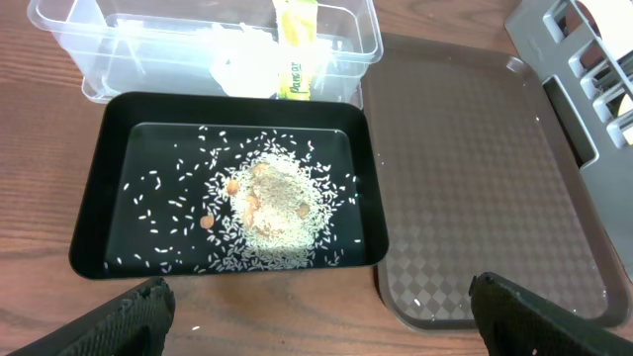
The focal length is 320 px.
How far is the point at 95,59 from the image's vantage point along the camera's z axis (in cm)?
30.3

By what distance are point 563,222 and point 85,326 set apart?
1.619 ft

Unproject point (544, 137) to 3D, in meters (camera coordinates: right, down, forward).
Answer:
(0.331, -0.060, 0.467)

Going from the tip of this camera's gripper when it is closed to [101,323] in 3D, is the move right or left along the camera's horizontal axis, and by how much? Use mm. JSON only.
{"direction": "left", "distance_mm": 47}

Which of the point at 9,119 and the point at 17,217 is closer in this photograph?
the point at 17,217

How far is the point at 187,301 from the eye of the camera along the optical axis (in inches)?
11.33

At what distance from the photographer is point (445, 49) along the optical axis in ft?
1.645

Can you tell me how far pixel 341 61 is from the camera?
32.0 centimetres

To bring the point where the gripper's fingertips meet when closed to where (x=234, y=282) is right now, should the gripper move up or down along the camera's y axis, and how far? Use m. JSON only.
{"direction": "down", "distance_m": 0.064}

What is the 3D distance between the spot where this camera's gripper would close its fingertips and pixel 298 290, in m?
0.228

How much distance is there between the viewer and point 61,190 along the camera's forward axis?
0.309 m

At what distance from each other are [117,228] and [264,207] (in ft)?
0.456

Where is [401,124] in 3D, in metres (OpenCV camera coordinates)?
(0.108, -0.072, 0.425)

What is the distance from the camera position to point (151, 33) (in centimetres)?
28.0

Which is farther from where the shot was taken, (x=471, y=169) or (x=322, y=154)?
(x=471, y=169)

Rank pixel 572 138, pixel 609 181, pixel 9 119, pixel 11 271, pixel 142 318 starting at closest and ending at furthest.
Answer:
pixel 142 318 → pixel 11 271 → pixel 9 119 → pixel 609 181 → pixel 572 138

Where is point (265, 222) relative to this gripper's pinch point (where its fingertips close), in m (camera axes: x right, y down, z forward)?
(-0.053, 0.011, 0.230)

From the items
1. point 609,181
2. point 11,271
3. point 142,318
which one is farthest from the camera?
point 609,181

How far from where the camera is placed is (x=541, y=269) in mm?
369

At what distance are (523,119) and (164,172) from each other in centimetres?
49.4

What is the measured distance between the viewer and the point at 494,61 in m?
0.516

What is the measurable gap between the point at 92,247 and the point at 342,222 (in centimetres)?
23.3

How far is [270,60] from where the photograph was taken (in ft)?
1.033

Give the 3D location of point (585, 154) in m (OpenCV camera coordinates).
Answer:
(0.371, -0.034, 0.443)

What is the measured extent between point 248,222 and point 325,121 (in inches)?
6.03

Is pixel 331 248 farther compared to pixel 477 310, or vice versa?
pixel 331 248

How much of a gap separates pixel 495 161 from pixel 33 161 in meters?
0.532
